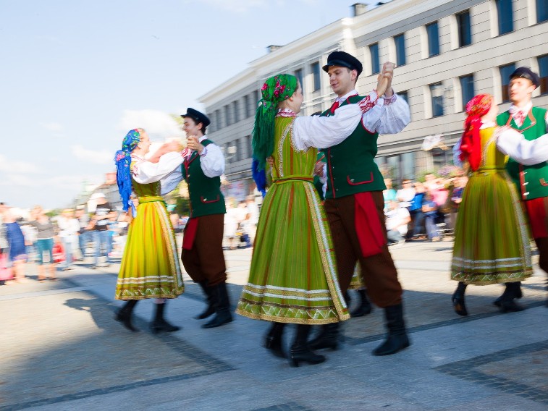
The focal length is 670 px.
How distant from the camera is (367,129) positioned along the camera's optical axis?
417cm

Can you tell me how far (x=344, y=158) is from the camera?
4.24 meters

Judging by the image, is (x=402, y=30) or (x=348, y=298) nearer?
(x=348, y=298)

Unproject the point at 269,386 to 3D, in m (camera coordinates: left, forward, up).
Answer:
(0.02, 3.69, -1.00)

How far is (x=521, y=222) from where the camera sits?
5208 millimetres

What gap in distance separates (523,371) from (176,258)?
10.2ft

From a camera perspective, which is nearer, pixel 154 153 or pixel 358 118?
pixel 358 118

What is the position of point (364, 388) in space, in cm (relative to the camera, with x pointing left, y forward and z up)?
(-48, 350, -96)

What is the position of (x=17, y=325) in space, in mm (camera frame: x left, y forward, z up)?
(2587, 6780, -1210)

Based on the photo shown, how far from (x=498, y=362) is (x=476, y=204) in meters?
1.84

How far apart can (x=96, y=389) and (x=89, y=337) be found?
6.14 ft

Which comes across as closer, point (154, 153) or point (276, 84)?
point (276, 84)

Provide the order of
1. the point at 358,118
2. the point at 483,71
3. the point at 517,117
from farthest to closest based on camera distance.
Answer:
the point at 483,71, the point at 517,117, the point at 358,118

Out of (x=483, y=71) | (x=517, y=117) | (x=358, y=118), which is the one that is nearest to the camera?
(x=358, y=118)

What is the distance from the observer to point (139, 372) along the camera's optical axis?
426cm

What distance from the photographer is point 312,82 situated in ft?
112

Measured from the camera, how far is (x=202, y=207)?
5.91m

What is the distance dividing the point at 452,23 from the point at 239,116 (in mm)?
20999

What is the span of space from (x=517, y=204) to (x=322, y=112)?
1.75 m

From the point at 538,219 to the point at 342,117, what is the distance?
2265mm

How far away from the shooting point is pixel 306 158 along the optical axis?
13.6 feet

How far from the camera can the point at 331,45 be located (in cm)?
3176

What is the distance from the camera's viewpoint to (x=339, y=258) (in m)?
4.41
